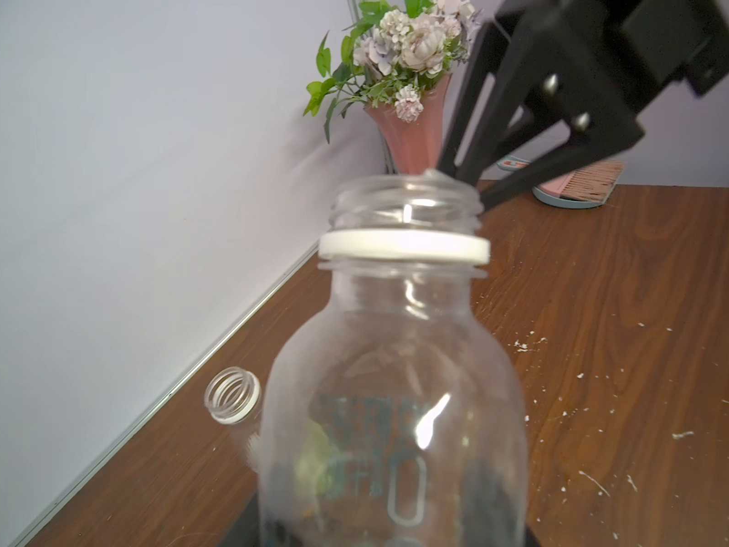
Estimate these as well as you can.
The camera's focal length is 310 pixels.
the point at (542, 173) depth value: 156 millimeters
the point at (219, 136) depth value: 526 millimeters
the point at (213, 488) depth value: 376 millimeters
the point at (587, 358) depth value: 359 millimeters
